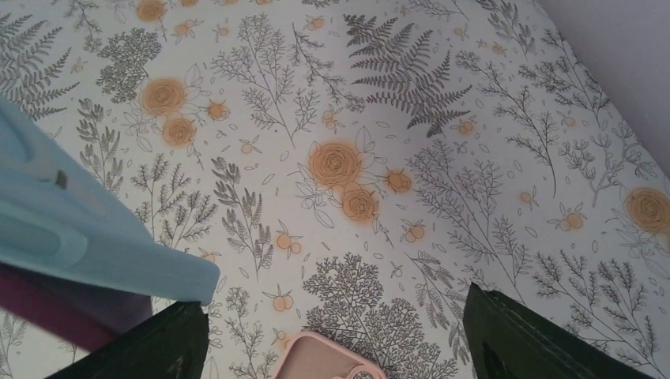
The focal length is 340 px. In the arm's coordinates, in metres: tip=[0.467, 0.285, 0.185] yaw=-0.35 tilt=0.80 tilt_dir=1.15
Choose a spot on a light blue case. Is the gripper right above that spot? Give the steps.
Light blue case: at (75, 238)
Going straight down, the gripper lands at: (331, 316)
Gap right in the picture ≈ -0.053 m
Gap up in the picture ≈ 0.012 m
Picture right, in the arm's axes = (cos(yaw), sin(yaw)) = (cos(-0.35), sin(-0.35)) = (0.939, -0.343)
Picture up, in the arm's axes = (-sin(yaw), cos(yaw)) = (0.343, 0.939)
Move = gap right * picture right + gap up * picture up = -0.053 * (0.939, -0.343) + 0.012 * (0.343, 0.939) = (-0.046, 0.029) m
New position = tip + move = (0.467, 0.285) + (-0.046, 0.029) = (0.421, 0.314) m
Distance to move = sqrt((-0.046)^2 + 0.029^2) = 0.054 m
Lined up (within 0.02 m)? 0.054 >= 0.02, so no
